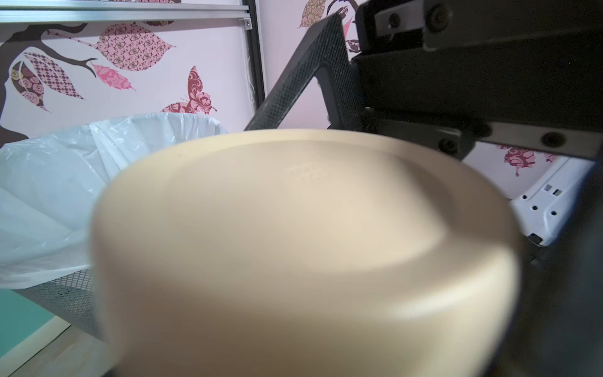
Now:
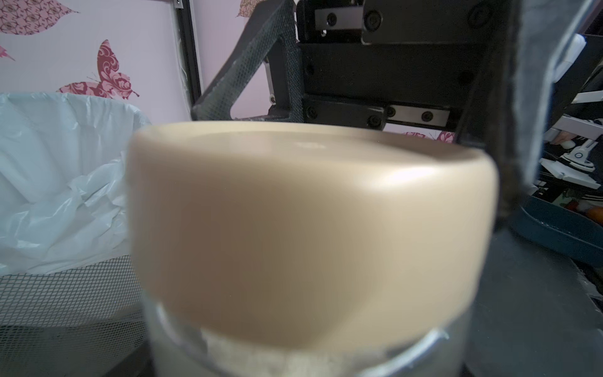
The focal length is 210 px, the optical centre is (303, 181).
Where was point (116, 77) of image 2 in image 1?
[200, 96]
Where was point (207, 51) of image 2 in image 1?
[271, 65]
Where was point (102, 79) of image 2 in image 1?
[190, 99]
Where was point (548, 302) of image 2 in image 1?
out of view
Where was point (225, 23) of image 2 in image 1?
[288, 36]
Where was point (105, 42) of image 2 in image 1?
[194, 68]
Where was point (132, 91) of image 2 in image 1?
[211, 107]
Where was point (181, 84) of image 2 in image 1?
[249, 98]
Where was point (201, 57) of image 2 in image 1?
[266, 71]
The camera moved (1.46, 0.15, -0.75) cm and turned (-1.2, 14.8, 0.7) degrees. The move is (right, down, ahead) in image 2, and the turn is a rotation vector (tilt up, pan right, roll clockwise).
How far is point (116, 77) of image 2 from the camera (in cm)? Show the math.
Same point in image 1: (200, 96)
Lens distortion: small, but non-square pixels can throw off triangulation
Estimated depth: about 57.1 cm
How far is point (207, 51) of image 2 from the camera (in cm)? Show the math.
Same point in image 1: (271, 65)
Lens distortion: small, but non-square pixels can throw off triangulation
Estimated depth: about 72.7 cm
